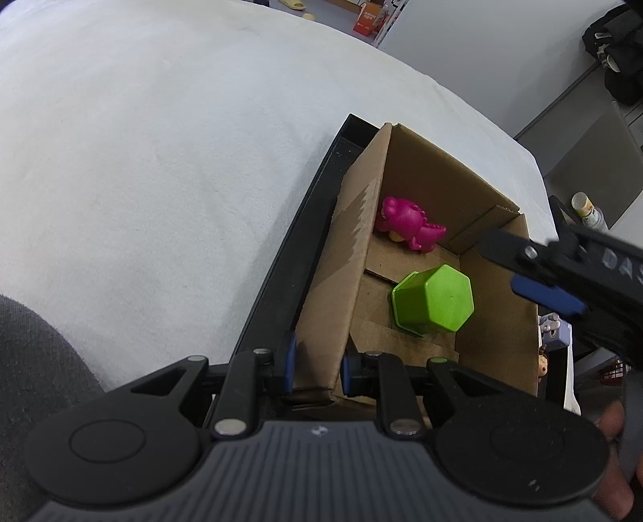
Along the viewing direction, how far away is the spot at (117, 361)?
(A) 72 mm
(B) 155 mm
(B) 155 mm

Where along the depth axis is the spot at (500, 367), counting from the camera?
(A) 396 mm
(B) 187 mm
(B) 187 mm

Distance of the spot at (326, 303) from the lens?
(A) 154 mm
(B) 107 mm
(A) 154 mm

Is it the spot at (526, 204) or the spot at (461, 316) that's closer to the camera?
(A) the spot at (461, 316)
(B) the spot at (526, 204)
(A) the spot at (461, 316)

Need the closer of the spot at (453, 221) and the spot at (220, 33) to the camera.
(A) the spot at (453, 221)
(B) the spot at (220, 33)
(A) the spot at (453, 221)

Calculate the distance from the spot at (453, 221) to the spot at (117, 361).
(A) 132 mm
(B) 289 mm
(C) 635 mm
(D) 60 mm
(B) 289 mm

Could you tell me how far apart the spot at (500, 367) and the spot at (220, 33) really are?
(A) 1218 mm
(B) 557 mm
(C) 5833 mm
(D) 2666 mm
(B) 557 mm

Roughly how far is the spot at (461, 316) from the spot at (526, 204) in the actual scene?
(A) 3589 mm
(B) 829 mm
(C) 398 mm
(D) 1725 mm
(C) 398 mm

